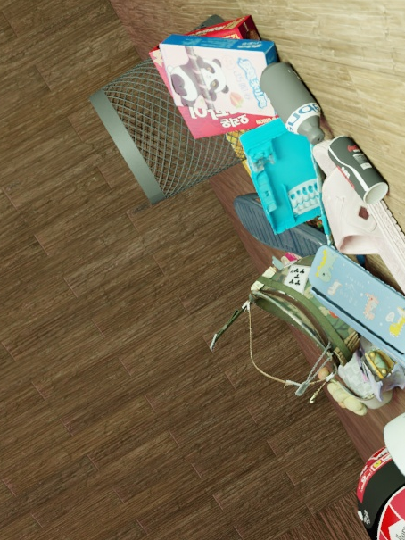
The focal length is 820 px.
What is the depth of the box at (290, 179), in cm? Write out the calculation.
Edges: (243, 133), (328, 239)
Actual span ≈ 18.4 cm
Span in pixels = √((328 - 243)² + (239 - 133)²) = 136 px
Depth = focal length · actual span / span in pixels = 820 · 18.4 / 136 = 110.9 cm
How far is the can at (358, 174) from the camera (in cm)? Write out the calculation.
Edges: (333, 139), (381, 199)
Actual span ≈ 8.4 cm
Span in pixels = √((381 - 333)² + (199 - 139)²) = 77 px
Depth = focal length · actual span / span in pixels = 820 · 8.4 / 77 = 89.5 cm
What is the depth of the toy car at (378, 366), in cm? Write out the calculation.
Edges: (365, 352), (389, 376)
Actual span ≈ 5.1 cm
Span in pixels = √((389 - 365)² + (376 - 352)²) = 34 px
Depth = focal length · actual span / span in pixels = 820 · 5.1 / 34 = 123.0 cm
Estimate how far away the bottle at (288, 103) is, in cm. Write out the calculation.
Edges: (268, 65), (321, 141)
Actual span ≈ 10.9 cm
Span in pixels = √((321 - 268)² + (141 - 65)²) = 93 px
Depth = focal length · actual span / span in pixels = 820 · 10.9 / 93 = 96.1 cm
